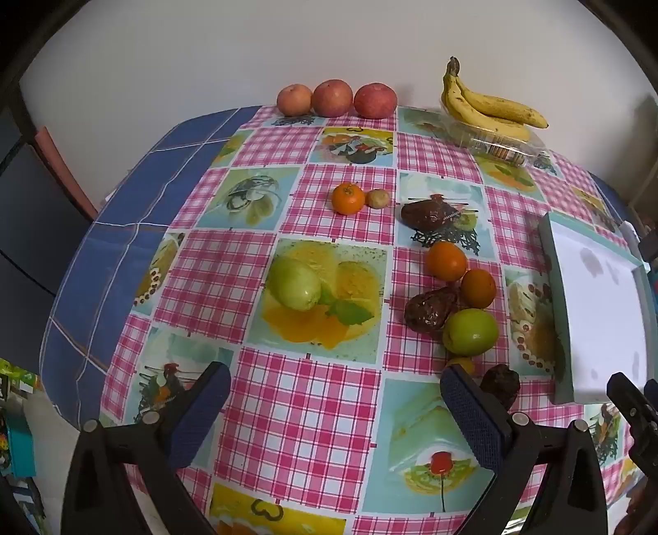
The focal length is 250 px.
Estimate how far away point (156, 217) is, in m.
0.31
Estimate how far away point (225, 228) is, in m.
0.28
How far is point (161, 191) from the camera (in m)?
0.34
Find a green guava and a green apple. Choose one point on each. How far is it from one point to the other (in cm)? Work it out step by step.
Green guava: at (294, 284), depth ≈ 20.2 cm
Green apple: at (471, 331), depth ≈ 17.4 cm
Offset in the image plane ≈ 14.3 cm
Depth offset = 20.2 - 17.4 = 2.8 cm
Straight-line distance = sqrt(offset in the image plane^2 + depth offset^2) = sqrt(14.3^2 + 2.8^2) = 14.6 cm
